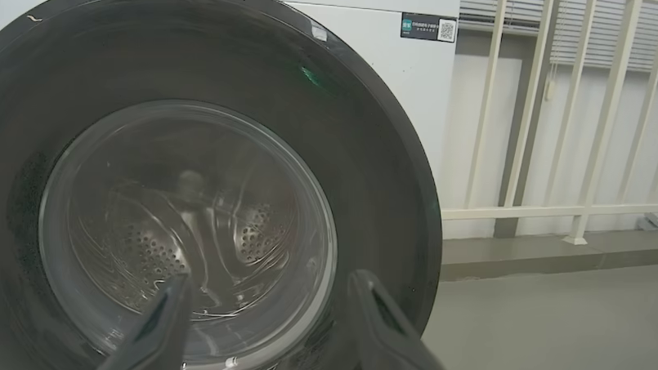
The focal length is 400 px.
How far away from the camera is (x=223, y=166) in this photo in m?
0.449

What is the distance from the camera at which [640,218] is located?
6.735ft

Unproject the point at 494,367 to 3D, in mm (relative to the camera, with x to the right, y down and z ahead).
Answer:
(423, 468, 1001)

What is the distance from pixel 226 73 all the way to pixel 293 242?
8.35 inches

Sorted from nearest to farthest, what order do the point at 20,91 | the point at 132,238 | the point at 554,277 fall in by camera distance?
the point at 20,91 < the point at 132,238 < the point at 554,277

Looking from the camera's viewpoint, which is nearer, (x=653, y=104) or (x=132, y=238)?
(x=132, y=238)

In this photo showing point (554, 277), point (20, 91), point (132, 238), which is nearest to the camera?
point (20, 91)

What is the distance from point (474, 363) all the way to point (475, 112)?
105.8 centimetres

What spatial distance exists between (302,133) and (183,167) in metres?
0.143

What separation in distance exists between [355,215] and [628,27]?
1.784 meters

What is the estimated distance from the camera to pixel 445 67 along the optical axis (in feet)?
1.597

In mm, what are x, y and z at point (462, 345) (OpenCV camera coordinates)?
(374, 451, 1100)

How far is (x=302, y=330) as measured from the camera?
46.7cm

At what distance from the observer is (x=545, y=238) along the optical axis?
1918mm

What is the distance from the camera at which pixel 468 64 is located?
1.689 m

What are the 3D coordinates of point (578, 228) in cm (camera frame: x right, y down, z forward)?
(108.9, 19.6, 183.3)

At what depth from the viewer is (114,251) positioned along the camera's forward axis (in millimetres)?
443

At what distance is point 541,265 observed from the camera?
1.679 m

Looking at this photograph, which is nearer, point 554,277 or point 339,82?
point 339,82

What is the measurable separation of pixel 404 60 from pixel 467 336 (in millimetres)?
947

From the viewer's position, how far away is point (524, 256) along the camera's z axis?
5.490ft

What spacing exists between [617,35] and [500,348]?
139.7cm

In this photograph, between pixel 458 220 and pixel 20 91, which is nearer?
pixel 20 91
